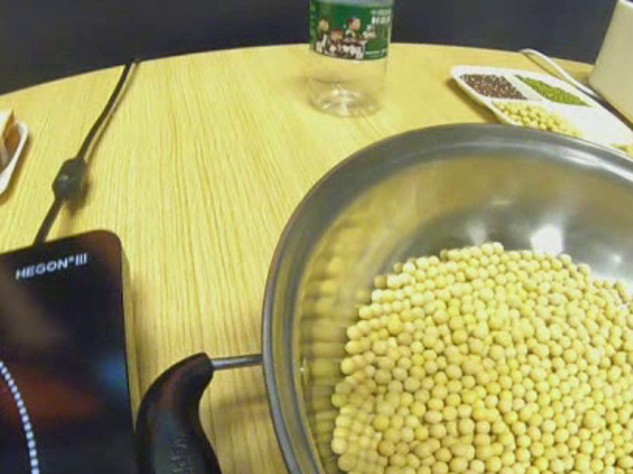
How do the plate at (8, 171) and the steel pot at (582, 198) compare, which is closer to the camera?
The steel pot is nearer the lens.

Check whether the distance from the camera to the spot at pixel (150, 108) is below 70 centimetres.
yes

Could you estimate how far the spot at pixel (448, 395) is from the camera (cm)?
Maybe 16.8 centimetres.

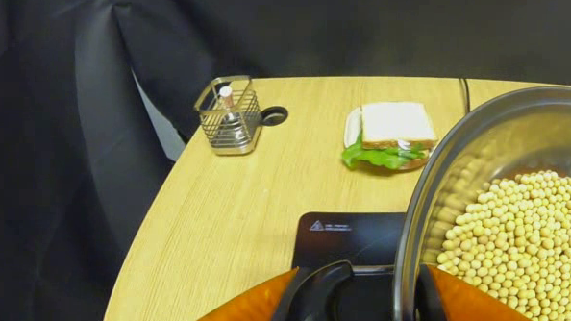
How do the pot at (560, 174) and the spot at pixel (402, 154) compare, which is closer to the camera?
The pot at (560, 174) is nearer the lens.

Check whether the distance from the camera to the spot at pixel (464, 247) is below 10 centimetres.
no

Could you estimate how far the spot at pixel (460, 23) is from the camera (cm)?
Maybe 43.7 centimetres.

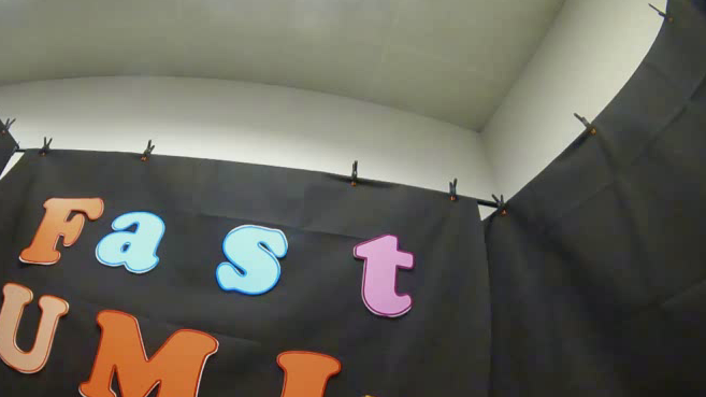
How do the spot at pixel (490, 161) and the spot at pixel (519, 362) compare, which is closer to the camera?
The spot at pixel (519, 362) is nearer the lens.

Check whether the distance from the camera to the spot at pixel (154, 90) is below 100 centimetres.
no

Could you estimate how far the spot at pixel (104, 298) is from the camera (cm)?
Maybe 67.9 centimetres.

